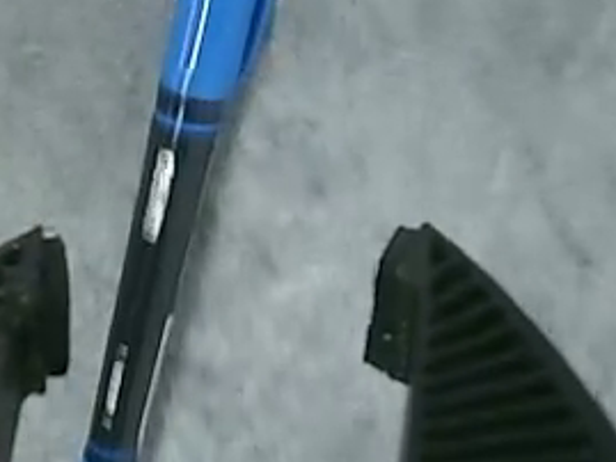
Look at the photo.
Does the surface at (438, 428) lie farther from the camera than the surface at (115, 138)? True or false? False.
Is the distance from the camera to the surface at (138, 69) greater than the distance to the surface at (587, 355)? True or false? False.
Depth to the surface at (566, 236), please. 187 mm from the camera.
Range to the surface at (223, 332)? About 188 mm from the camera.
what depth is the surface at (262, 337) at Estimated at 190 mm.
